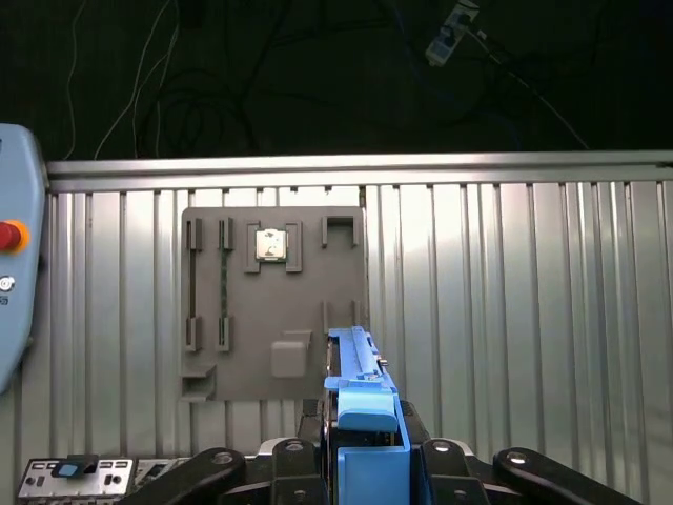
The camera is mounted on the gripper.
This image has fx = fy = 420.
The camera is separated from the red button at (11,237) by 42 centimeters.
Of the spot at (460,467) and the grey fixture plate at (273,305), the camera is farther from the grey fixture plate at (273,305).
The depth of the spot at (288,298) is 47 centimeters.
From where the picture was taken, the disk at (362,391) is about 13 centimeters away.
